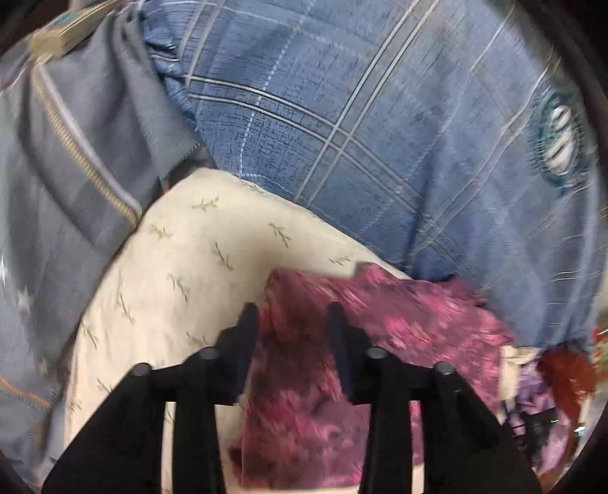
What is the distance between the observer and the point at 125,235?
0.17 meters

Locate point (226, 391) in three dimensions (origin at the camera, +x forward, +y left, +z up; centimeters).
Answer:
(6.9, 2.4, -5.0)

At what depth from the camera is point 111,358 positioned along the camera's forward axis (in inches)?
5.52

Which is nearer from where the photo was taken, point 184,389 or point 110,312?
point 184,389

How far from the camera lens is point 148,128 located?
0.17 metres

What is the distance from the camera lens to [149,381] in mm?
62

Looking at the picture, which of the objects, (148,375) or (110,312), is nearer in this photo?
(148,375)

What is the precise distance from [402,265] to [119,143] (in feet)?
1.03

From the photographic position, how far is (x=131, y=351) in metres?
0.15

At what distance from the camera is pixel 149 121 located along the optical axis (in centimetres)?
16.7

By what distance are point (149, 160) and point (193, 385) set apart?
20.3 cm

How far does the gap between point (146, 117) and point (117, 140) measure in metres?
0.04

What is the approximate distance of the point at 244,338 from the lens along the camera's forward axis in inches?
3.62

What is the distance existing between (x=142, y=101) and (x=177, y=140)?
0.195 ft

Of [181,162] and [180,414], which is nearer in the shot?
[180,414]

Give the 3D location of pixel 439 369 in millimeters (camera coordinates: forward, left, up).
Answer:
(67, -53, -44)

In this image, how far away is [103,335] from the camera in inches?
5.73
